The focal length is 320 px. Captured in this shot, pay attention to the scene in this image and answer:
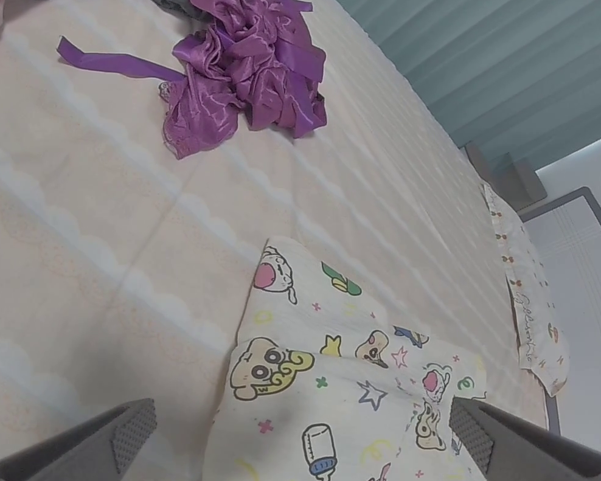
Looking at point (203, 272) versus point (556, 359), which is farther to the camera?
point (556, 359)

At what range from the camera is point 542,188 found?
55.31 inches

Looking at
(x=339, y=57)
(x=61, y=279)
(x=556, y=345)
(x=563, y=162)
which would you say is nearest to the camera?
(x=61, y=279)

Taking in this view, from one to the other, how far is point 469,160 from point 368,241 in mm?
1510

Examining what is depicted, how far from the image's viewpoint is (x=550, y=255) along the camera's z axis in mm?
1174

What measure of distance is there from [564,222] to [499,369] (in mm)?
1100

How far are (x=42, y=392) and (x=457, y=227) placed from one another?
0.783 m

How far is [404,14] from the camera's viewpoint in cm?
114.1

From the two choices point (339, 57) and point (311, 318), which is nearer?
point (311, 318)

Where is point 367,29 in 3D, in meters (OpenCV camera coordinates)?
(0.294, -0.928, 1.220)

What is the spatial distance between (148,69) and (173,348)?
22.8 centimetres

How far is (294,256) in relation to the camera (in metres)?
0.253

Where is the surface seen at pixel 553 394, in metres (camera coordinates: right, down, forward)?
(0.877, 0.525, 0.833)

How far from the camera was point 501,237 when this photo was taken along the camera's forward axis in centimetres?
99.9

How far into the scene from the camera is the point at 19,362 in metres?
0.115

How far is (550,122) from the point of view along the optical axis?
1.314m

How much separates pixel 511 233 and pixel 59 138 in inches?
48.35

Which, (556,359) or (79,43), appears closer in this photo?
(79,43)

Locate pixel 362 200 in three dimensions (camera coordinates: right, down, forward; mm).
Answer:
(81, -52, 409)

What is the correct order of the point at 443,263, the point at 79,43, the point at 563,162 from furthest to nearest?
the point at 563,162 > the point at 443,263 > the point at 79,43

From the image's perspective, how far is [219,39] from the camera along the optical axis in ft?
0.889

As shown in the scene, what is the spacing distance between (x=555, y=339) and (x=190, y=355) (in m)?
1.001

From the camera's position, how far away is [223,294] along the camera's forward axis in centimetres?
21.6
